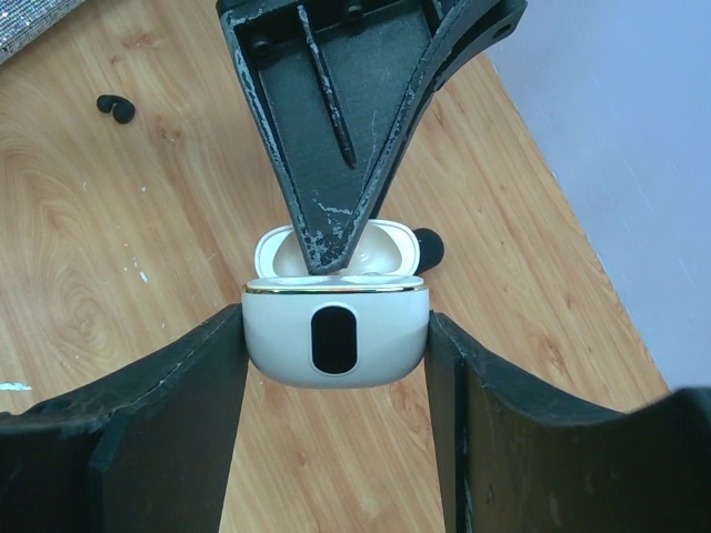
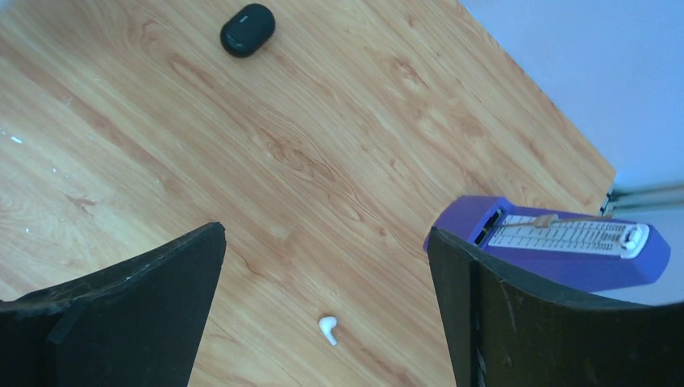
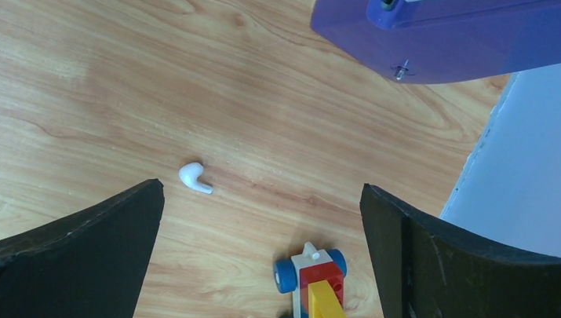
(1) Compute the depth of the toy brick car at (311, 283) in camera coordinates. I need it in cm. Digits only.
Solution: 26.6
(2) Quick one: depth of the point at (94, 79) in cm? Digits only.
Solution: 22.1
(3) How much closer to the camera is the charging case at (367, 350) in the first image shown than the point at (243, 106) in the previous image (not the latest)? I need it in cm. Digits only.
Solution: 23.7
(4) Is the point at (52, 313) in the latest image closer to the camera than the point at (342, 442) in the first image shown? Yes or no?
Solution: yes
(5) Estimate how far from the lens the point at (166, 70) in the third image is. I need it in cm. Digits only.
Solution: 23.3
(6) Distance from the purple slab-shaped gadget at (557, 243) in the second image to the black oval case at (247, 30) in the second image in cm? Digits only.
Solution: 35.7
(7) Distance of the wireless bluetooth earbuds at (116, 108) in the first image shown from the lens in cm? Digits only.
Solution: 36.4
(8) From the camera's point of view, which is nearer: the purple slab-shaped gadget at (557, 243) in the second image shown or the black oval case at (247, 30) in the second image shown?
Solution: purple slab-shaped gadget
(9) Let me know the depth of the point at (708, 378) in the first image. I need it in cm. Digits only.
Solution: 53.3
